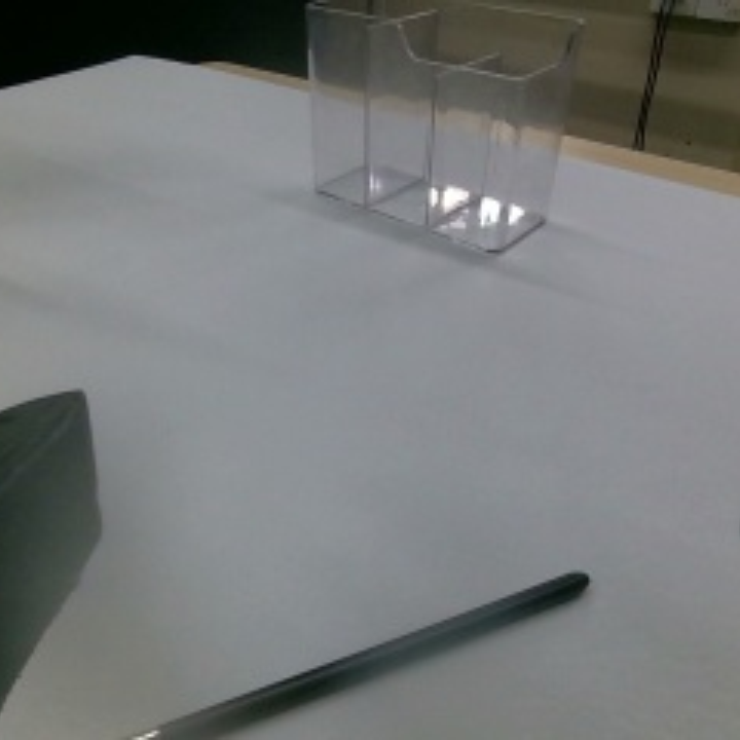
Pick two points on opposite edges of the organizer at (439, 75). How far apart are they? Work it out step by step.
True span ~ 13.2 cm
Edges: (311, 102), (558, 139)
Span in pixels = sqrt((558 - 311)**2 + (139 - 102)**2) = 250 px
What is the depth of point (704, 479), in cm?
21.6
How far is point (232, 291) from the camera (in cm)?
30.8
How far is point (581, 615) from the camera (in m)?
0.18
